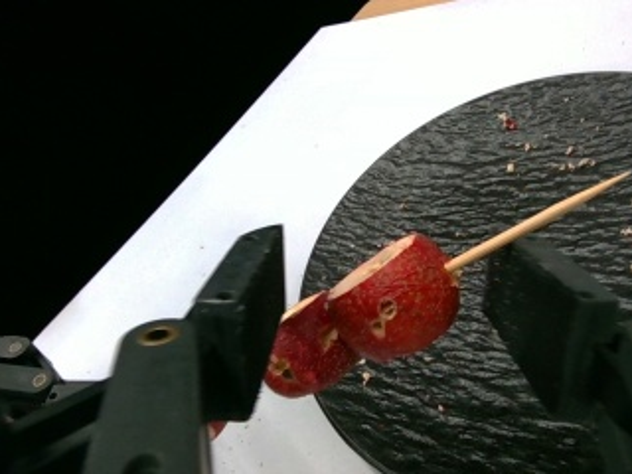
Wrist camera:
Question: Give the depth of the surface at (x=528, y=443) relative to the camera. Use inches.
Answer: 5.2 inches.

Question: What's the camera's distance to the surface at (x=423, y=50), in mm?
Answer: 367 millimetres.

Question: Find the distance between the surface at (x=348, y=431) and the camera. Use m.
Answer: 0.169 metres.

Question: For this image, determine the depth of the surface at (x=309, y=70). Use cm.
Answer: 51.3 centimetres.

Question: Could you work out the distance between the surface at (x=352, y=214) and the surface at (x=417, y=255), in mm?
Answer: 169 millimetres.

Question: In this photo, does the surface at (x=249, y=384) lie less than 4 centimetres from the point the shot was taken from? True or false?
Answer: False.

